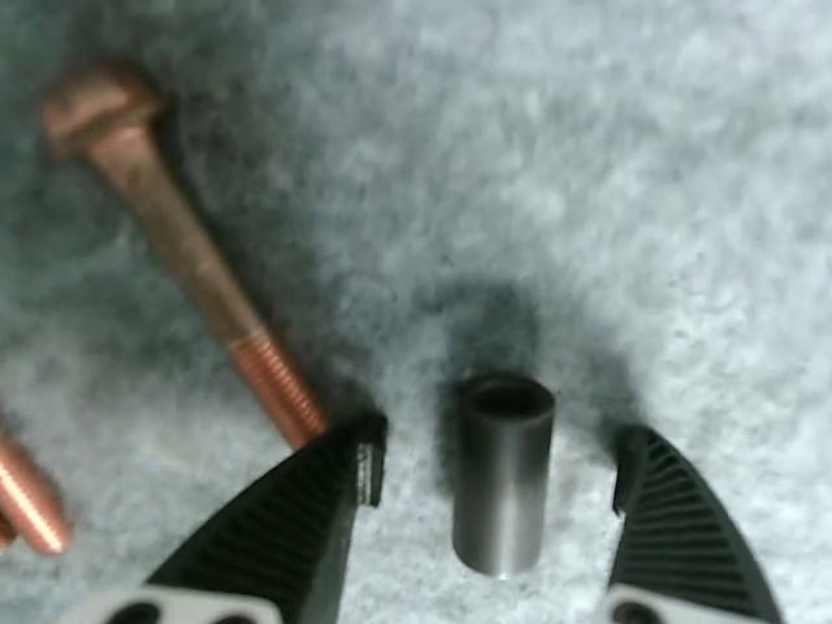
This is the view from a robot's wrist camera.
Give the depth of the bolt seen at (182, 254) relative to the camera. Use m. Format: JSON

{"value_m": 0.10}

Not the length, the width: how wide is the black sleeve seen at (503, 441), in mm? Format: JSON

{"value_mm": 19}

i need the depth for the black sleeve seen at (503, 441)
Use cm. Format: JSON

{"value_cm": 11}

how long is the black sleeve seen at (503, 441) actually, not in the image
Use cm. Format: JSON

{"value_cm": 4}

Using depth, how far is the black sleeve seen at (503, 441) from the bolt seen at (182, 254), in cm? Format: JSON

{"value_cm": 7}

